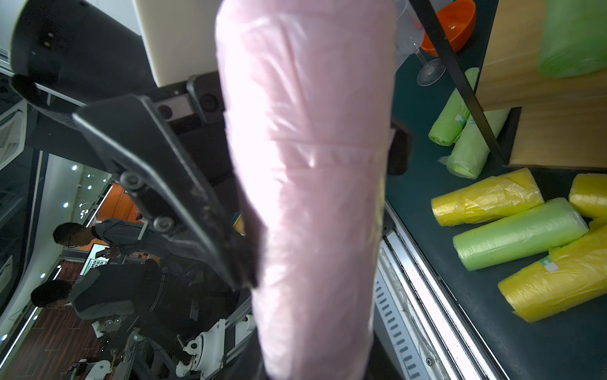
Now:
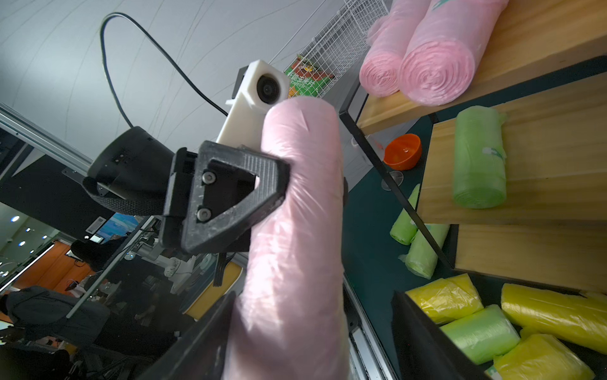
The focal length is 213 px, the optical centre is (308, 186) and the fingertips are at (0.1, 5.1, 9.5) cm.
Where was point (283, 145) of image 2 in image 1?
out of view
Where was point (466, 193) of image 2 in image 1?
[565, 53]
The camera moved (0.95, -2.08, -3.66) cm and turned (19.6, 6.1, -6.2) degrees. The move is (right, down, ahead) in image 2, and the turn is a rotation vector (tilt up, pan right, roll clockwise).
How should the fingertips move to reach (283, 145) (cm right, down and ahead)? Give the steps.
In image 1: out of view, so can't triangulate
Estimated depth ≈ 10.7 cm
Right of the camera ≈ -1.3 cm
Down from the camera ≈ -1.9 cm
From the fingertips = (right, down, depth) - fingertips = (-1.3, -1.9, 10.7) - (0.1, 5.1, 9.5) = (-1.4, -7.0, 1.2) cm
Between the fingers? no
